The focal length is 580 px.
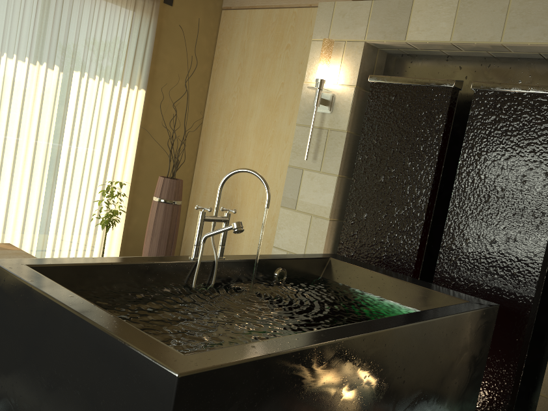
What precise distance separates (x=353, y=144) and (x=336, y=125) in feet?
0.60

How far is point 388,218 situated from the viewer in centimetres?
373

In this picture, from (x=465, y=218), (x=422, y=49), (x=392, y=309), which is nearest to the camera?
(x=392, y=309)

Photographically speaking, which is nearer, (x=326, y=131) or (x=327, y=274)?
(x=327, y=274)

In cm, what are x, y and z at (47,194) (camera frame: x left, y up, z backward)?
(171, 9, -440)

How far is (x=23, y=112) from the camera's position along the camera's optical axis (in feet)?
13.5

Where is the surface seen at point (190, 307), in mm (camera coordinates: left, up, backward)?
(332, -408, -2292)

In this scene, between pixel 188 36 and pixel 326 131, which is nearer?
pixel 326 131

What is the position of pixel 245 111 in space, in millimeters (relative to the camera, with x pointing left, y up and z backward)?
(253, 821, -5057)

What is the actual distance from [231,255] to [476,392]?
1457 mm

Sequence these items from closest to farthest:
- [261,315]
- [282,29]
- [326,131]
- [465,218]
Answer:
[261,315] → [465,218] → [326,131] → [282,29]

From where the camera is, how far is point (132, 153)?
16.0ft

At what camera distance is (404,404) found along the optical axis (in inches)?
91.7

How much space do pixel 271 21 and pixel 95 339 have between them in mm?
3877

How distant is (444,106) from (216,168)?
2.36m

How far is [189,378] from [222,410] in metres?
0.18

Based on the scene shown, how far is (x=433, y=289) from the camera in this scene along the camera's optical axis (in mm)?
3057

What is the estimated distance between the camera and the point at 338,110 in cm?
401

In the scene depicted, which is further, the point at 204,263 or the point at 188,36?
the point at 188,36

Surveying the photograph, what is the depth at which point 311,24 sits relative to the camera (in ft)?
15.2

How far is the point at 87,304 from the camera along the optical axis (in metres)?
1.74

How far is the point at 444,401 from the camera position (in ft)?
8.71

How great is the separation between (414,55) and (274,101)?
1297 millimetres
